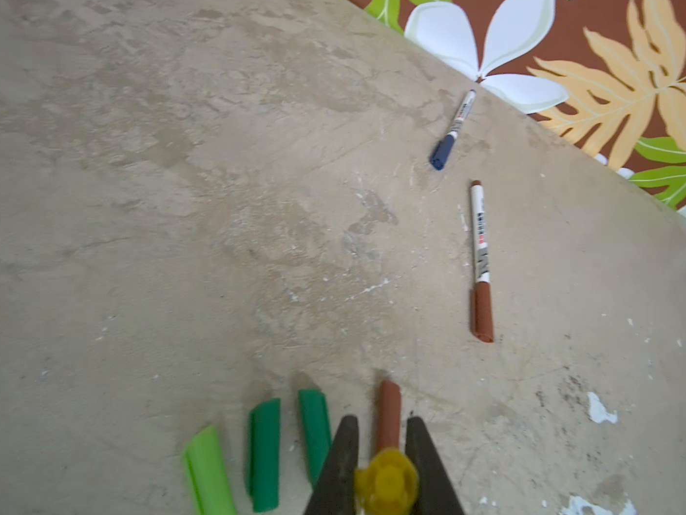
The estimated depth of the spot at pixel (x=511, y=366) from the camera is 22.5 cm.
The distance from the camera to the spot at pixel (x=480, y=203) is 27.5 cm.
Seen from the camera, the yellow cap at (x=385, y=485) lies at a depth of 6.7 cm.
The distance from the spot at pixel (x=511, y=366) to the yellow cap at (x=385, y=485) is 19.6 cm.
